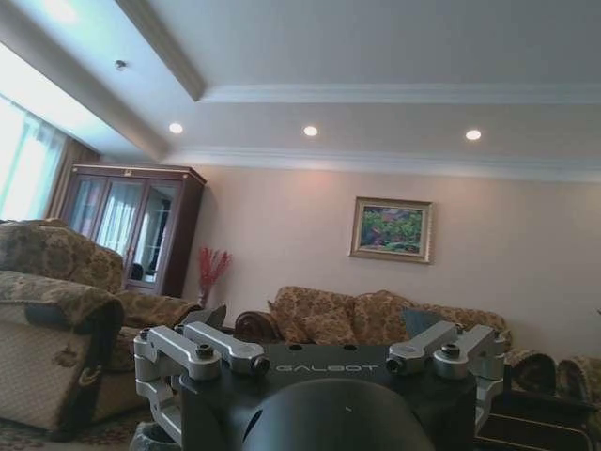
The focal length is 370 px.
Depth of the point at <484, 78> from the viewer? 2.86 m
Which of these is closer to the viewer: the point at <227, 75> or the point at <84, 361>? the point at <84, 361>
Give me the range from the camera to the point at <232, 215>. 4.27 m
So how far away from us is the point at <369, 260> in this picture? 3.81 m
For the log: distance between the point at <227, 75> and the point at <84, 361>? 2.57 m
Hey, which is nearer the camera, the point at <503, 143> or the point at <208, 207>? the point at <503, 143>
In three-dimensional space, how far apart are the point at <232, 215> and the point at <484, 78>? 2.82 m
